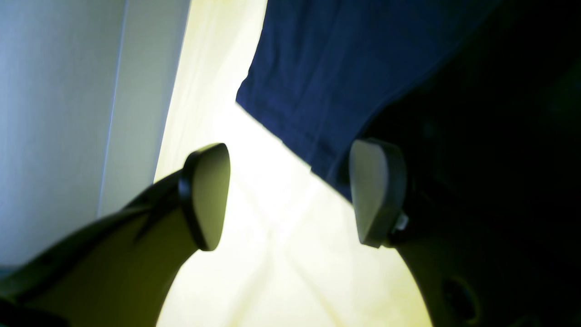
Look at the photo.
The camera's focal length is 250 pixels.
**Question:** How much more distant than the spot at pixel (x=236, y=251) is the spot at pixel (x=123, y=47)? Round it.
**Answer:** The spot at pixel (x=123, y=47) is 6in farther back.

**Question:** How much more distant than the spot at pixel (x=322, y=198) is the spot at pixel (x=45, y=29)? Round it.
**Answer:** The spot at pixel (x=45, y=29) is 7in farther back.

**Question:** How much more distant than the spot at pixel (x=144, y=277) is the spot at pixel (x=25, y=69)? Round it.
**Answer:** The spot at pixel (x=25, y=69) is 13in farther back.

